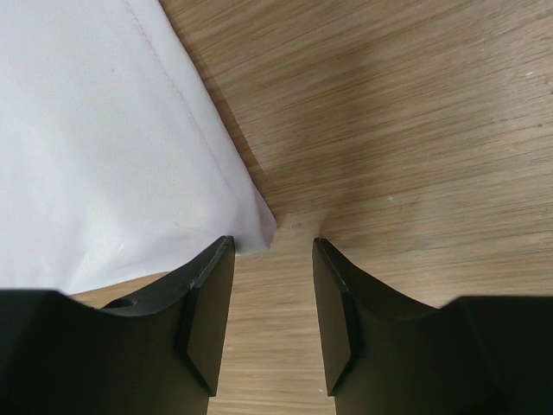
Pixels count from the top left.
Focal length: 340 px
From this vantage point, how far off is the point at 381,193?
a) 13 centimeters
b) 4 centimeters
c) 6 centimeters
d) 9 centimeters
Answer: a) 13 centimeters
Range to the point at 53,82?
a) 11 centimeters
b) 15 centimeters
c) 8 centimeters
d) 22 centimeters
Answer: b) 15 centimeters
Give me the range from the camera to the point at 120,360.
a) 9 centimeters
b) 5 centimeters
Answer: b) 5 centimeters
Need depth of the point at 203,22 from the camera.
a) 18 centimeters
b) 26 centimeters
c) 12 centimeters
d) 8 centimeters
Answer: c) 12 centimeters
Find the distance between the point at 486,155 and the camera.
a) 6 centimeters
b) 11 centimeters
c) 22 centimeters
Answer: b) 11 centimeters
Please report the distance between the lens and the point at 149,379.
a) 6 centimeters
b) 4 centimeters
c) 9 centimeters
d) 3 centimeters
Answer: a) 6 centimeters
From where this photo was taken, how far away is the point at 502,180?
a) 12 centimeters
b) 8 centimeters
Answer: a) 12 centimeters
